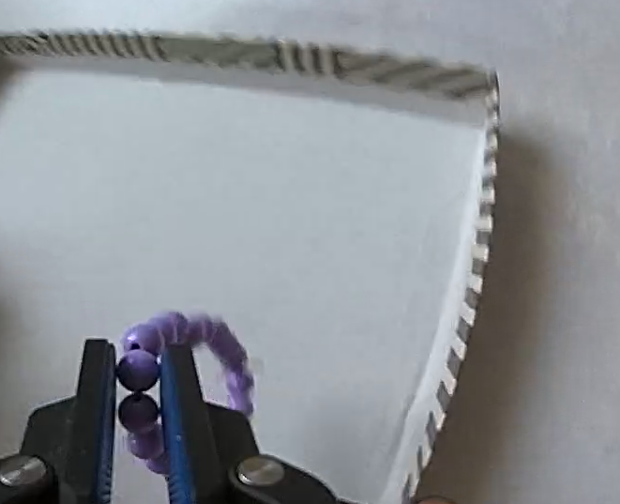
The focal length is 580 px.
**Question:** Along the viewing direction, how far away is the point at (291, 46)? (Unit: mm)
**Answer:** 262 millimetres

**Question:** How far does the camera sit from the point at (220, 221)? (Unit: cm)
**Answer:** 27.2 centimetres

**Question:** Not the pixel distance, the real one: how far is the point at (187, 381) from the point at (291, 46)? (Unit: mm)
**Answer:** 197 millimetres

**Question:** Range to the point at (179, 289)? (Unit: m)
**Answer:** 0.257 metres

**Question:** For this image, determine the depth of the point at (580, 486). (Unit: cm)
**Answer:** 19.9 centimetres

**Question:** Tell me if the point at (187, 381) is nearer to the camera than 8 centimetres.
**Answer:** no

